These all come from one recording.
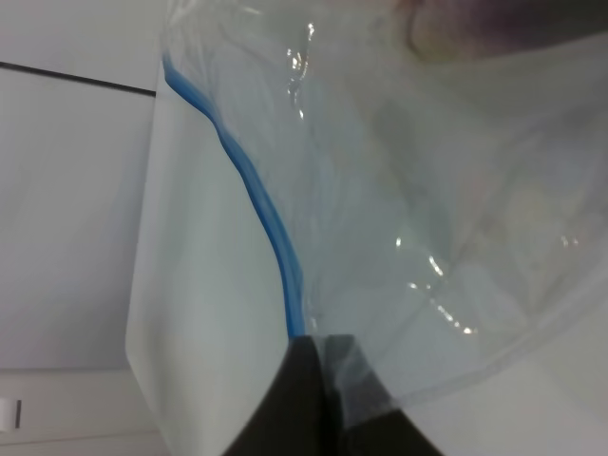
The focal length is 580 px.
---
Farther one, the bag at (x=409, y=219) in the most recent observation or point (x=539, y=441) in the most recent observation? bag at (x=409, y=219) in the most recent observation
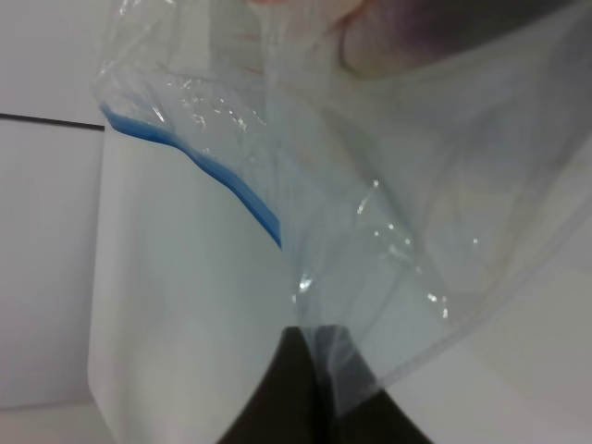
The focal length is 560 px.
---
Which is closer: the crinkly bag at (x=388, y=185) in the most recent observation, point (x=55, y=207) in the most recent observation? crinkly bag at (x=388, y=185) in the most recent observation
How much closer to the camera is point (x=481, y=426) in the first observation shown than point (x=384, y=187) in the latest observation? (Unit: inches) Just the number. 1.3
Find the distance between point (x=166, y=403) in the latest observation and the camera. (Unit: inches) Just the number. 17.9
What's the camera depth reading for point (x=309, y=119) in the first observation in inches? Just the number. 14.2
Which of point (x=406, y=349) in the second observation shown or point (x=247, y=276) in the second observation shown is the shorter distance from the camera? point (x=406, y=349) in the second observation shown
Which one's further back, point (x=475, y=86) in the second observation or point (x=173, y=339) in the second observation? point (x=173, y=339) in the second observation
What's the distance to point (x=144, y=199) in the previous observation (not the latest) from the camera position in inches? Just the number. 26.0
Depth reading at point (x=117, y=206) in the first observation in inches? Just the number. 28.4
